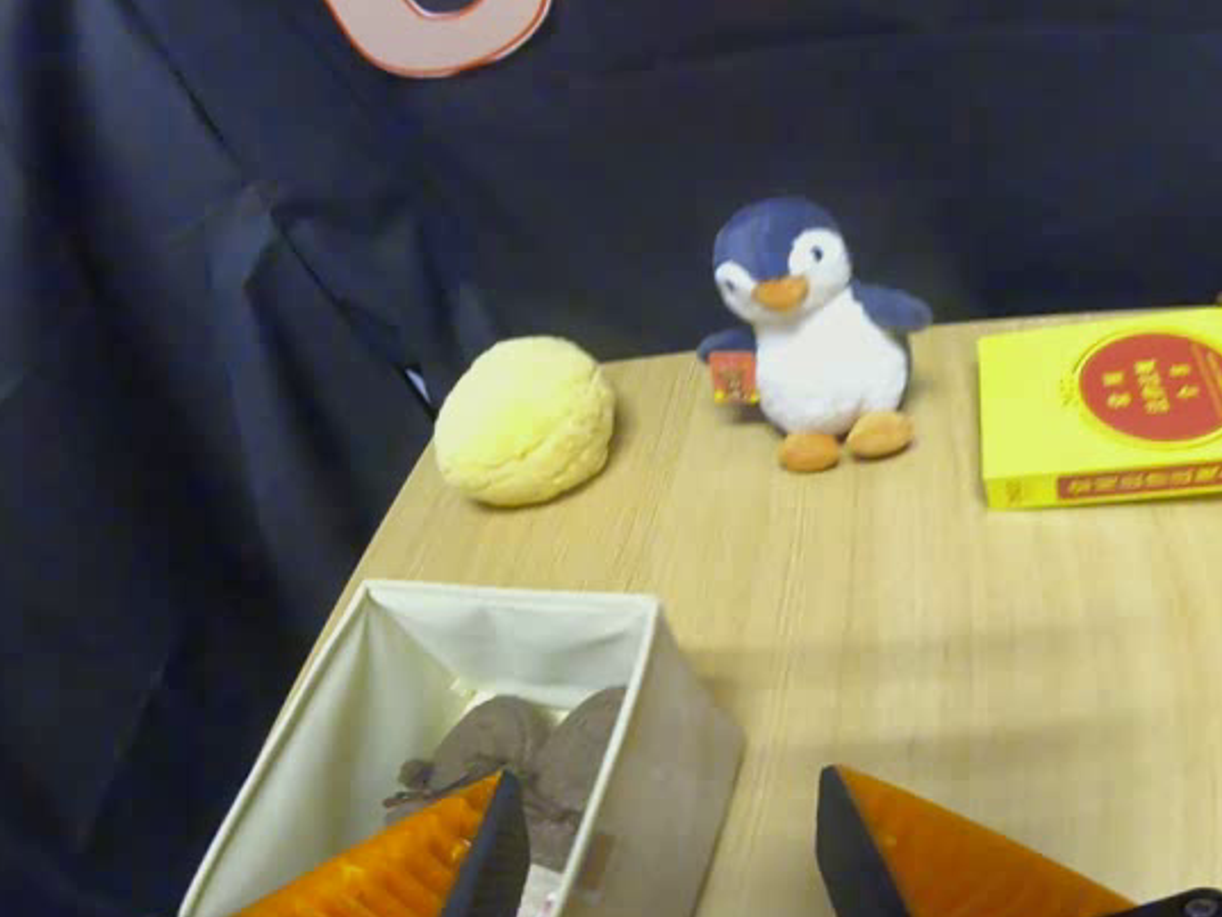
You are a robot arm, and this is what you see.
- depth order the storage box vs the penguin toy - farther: penguin toy
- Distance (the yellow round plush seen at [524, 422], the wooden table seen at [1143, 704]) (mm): 499
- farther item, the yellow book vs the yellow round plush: yellow round plush
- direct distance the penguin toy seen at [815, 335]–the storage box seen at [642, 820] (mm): 394
